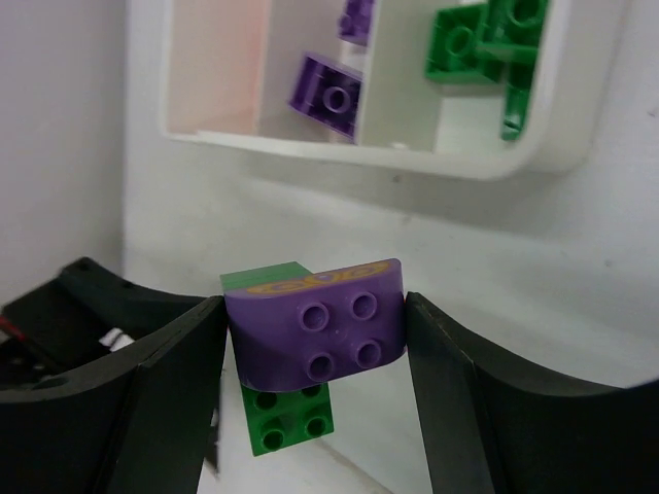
(1) Sorting items by how far they are from the camera, closest first, does the green lego at pixel <451, 64> come after the purple lego at pixel <312, 329>?
Solution: Yes.
(2) Slicing the image top to bottom at a point between the green lego at pixel <451, 64> and the purple lego at pixel <312, 329>, would the purple lego at pixel <312, 329> be in the right or left half?
Solution: Left.
(3) True or false: from the camera, it is false that the purple brick at pixel <348, 25> is left of the green lego at pixel <451, 64>?
Solution: False.
(4) Of the statements the purple lego at pixel <312, 329> is nearer or the purple brick at pixel <348, 25> is nearer, regarding closeness to the lens, which one holds?
Solution: The purple lego is nearer.
